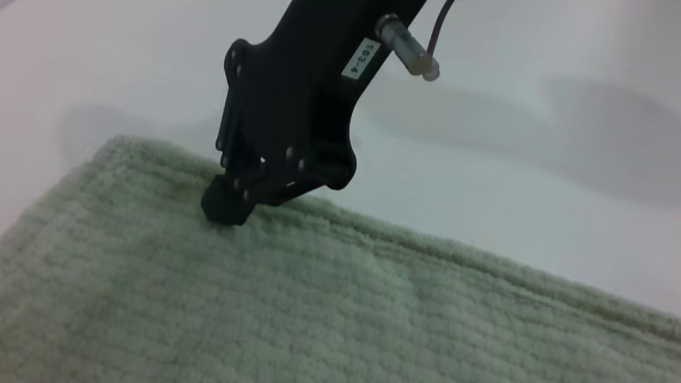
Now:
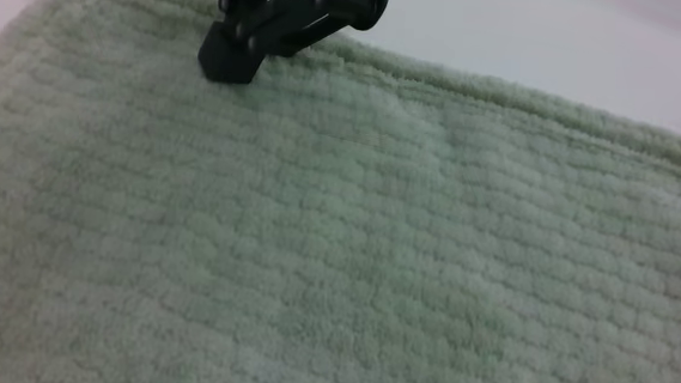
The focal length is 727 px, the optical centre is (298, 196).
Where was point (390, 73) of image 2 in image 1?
[368, 235]
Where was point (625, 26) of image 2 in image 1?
[567, 196]
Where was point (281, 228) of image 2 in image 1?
[275, 369]
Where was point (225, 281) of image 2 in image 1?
out of view
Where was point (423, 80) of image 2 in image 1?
[395, 242]
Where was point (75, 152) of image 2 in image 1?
[104, 301]
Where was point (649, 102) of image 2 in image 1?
[587, 262]
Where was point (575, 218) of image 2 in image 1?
[521, 365]
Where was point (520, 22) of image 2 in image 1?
[478, 190]
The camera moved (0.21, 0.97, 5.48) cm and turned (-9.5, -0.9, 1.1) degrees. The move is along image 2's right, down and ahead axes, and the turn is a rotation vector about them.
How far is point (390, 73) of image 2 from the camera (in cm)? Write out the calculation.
Same point in image 1: (368, 235)
Lens distortion: small
With the camera's turn undone = (368, 235) rotated by (9.5, 0.9, -1.1) degrees = (380, 113)
Parallax in y = 113 - 73 = 40 px
Pixels from centre = 113 - 196 = -83 px
Depth = (focal length * move down - pixels from centre * move ahead) / parallax = (727 * 0.97 - (-83) * 5.48) / 40 = (705.19 - (-454.84)) / 40 = 1160.03 / 40 = 29.0 cm
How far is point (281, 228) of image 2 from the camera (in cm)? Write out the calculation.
Same point in image 1: (275, 369)
Lens distortion: small
With the camera's turn undone = (275, 369) rotated by (9.5, 0.9, -1.1) degrees = (289, 246)
Parallax in y = 246 - 228 = 18 px
Pixels from centre = 246 - 196 = 50 px
Depth = (focal length * move down - pixels from centre * move ahead) / parallax = (727 * 0.97 - 50 * 5.48) / 18 = (705.19 - 274) / 18 = 431.19 / 18 = 24.0 cm
